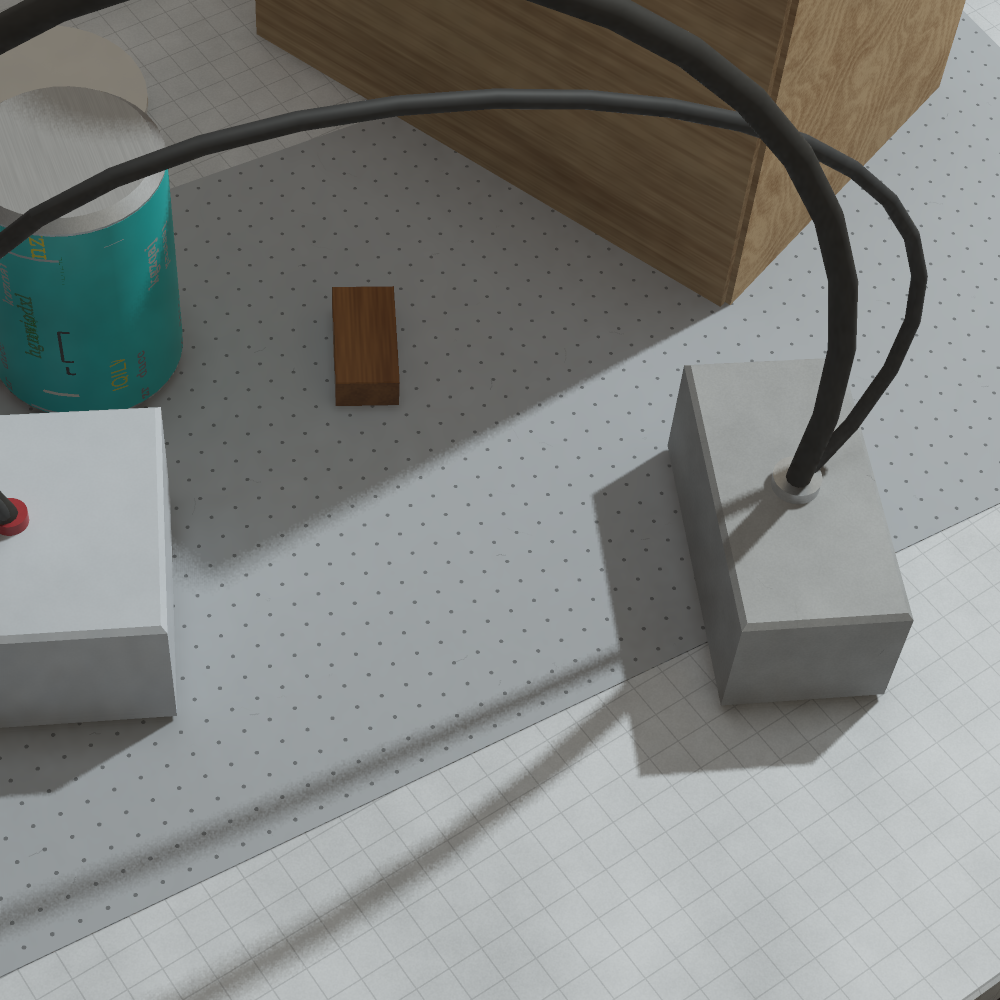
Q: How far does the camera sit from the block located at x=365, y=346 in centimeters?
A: 83.0 centimeters
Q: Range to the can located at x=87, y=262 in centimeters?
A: 74.6 centimeters
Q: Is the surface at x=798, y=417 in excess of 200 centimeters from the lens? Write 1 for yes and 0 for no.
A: 0
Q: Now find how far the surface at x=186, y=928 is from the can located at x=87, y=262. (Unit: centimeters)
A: 23.3 centimeters
